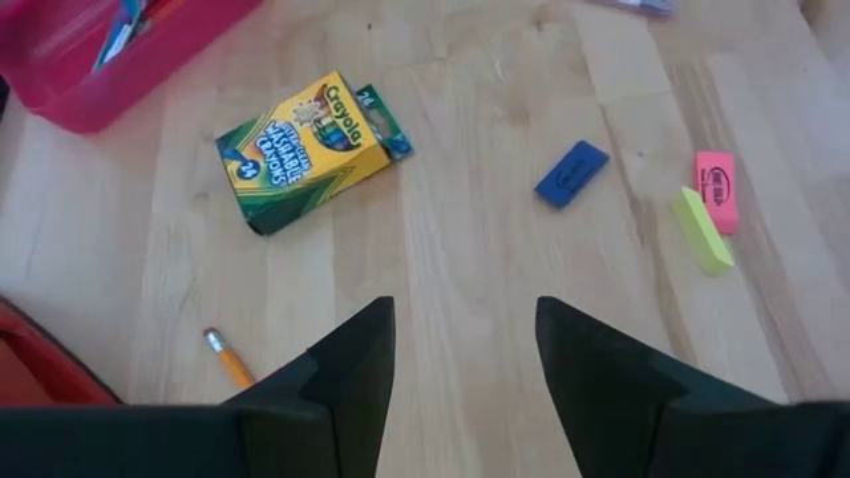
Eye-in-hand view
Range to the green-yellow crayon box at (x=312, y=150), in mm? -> 269 mm
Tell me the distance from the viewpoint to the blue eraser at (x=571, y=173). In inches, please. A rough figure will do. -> 10 in
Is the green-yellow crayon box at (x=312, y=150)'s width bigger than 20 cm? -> No
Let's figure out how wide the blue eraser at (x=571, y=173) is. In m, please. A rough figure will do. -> 0.02 m
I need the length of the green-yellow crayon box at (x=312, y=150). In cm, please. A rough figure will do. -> 11 cm
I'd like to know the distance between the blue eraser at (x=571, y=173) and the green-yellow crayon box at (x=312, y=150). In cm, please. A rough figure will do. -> 16 cm
